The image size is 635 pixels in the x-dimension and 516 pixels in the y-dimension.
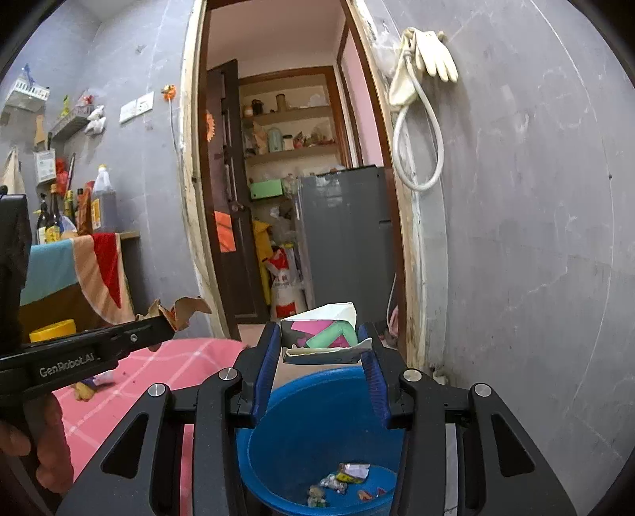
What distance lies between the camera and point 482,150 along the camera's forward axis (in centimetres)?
45.5

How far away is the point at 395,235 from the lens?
0.851 meters

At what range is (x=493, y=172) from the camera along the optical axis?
442mm

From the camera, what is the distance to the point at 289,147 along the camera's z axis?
1.866m

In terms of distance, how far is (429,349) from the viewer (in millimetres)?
826

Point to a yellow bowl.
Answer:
[52, 330]

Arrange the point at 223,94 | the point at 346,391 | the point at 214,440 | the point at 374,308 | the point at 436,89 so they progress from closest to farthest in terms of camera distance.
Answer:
the point at 214,440 < the point at 346,391 < the point at 436,89 < the point at 374,308 < the point at 223,94

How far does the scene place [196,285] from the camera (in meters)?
0.744

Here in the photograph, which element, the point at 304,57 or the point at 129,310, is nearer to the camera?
the point at 129,310

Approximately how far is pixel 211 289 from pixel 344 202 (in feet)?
2.254

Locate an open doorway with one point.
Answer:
(286, 199)

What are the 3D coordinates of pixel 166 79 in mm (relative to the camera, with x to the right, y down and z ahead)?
(-562, -700, 590)

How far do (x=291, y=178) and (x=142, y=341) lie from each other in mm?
1908

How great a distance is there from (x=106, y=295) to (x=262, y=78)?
2087 mm

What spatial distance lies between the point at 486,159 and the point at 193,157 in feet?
2.845

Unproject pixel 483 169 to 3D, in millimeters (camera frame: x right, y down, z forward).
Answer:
(428, -242, 477)

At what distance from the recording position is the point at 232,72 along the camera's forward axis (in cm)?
131.2

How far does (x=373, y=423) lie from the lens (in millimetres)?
363

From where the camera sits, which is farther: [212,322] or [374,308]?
[374,308]
